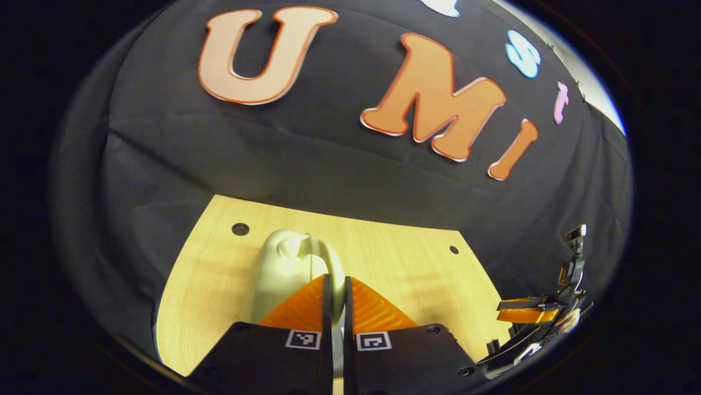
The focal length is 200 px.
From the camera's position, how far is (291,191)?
61.5 cm

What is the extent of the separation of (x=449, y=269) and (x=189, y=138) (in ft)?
3.526

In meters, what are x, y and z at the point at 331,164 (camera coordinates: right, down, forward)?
(-0.054, -0.106, 0.548)

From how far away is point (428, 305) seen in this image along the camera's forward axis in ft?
1.726

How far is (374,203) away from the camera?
0.680 metres

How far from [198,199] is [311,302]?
29.18 inches

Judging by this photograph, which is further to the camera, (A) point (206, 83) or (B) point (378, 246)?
(B) point (378, 246)

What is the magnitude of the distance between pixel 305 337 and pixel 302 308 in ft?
0.113

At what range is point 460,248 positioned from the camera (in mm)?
845

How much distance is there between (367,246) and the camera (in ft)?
2.275

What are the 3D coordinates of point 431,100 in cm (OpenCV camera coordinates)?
(20.2, -26.5, 39.7)

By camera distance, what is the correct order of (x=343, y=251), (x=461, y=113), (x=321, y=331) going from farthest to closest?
(x=343, y=251), (x=461, y=113), (x=321, y=331)

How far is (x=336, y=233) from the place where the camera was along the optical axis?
2.291 ft

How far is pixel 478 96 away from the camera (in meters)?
0.371

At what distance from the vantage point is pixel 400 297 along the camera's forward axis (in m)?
0.537

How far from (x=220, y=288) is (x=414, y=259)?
2.188 ft

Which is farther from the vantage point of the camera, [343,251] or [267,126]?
[343,251]

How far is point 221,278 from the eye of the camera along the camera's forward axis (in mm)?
400

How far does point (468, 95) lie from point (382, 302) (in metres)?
0.538

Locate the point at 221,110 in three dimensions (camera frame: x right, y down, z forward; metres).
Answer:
(-0.320, -0.249, 0.365)

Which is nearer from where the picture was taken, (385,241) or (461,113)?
(461,113)

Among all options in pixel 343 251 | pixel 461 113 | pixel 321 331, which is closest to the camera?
pixel 321 331

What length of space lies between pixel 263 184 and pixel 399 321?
59.7cm
